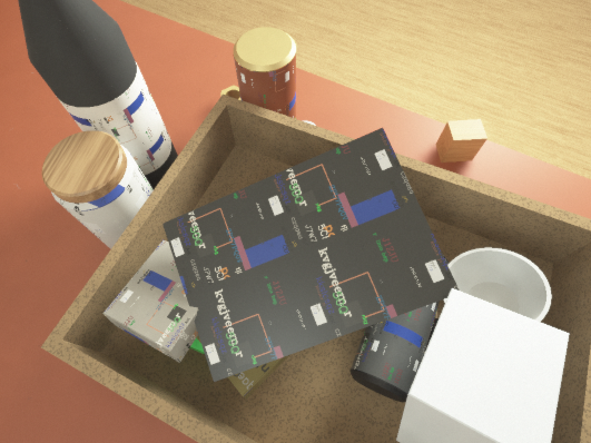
closer one (the box at [485, 391], the book at [307, 256]) ... the box
distance from camera to the block at [461, 140] ... 43.6 centimeters
pixel [296, 199] distance to camera ... 30.7 centimeters
the jar at [96, 183] depth (from camera) ... 30.9 centimeters
